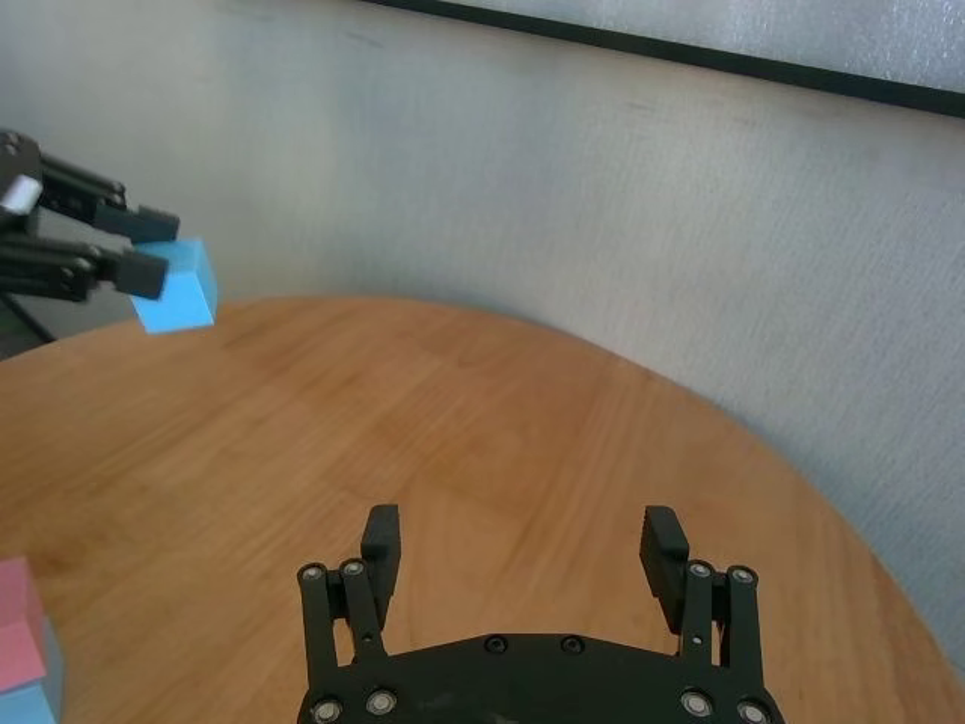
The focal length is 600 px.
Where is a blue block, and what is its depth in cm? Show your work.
Pixel: (186, 305)
Edges: (170, 242), (177, 329)
Size in pixels = sqrt((177 - 170)^2 + (329 - 242)^2) = 87 px
Actual size: about 4.2 cm
Depth = focal length * actual size / size in pixels = 600 * 4.2 / 87 = 29.0 cm
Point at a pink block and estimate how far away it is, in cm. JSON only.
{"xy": [27, 662], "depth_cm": 19.6}
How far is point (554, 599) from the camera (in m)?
0.301
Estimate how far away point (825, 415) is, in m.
0.444
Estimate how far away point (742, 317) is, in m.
0.458
